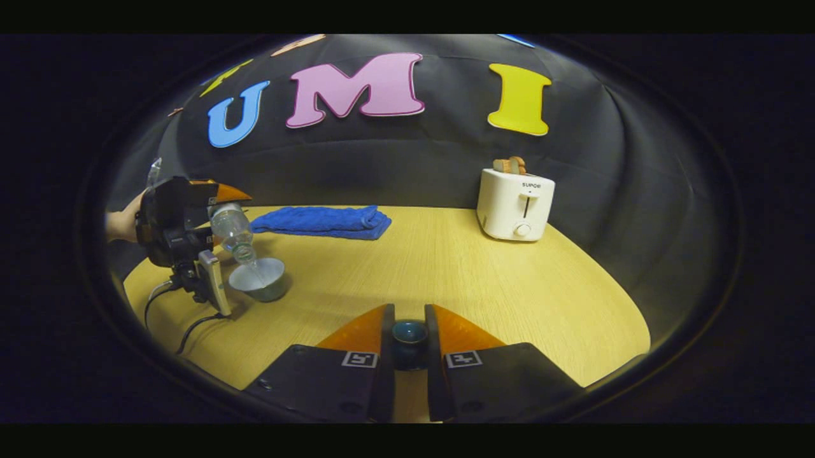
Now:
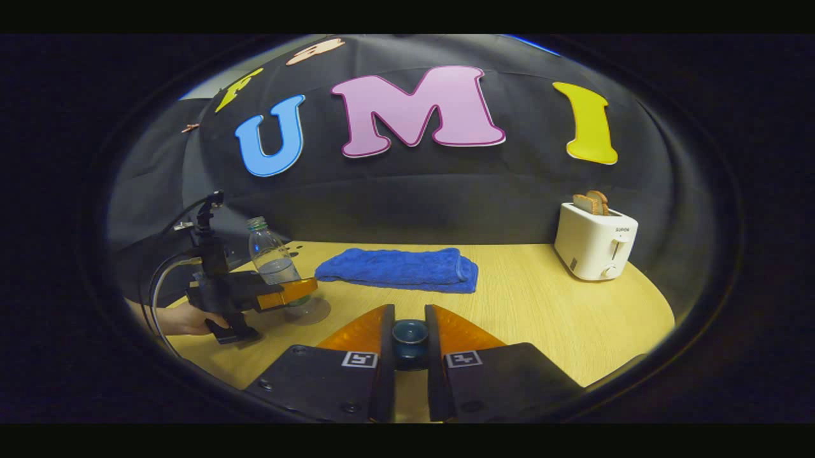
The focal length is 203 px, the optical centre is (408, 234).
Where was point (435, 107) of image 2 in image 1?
[367, 86]
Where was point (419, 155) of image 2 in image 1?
[348, 125]
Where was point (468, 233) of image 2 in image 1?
[390, 194]
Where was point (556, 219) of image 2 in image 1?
[477, 185]
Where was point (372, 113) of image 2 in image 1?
[315, 93]
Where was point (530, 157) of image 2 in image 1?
[448, 125]
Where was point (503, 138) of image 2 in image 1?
[421, 109]
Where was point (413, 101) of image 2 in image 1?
[351, 82]
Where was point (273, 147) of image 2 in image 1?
[234, 123]
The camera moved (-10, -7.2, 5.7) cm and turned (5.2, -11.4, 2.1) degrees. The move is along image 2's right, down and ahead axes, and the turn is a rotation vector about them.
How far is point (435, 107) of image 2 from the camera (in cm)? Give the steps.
Same point in image 1: (367, 86)
Lens distortion: too large to triangulate
Depth ≈ 35.5 cm
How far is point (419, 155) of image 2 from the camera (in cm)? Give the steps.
Same point in image 1: (348, 125)
Lens distortion: too large to triangulate
Depth ≈ 42.1 cm
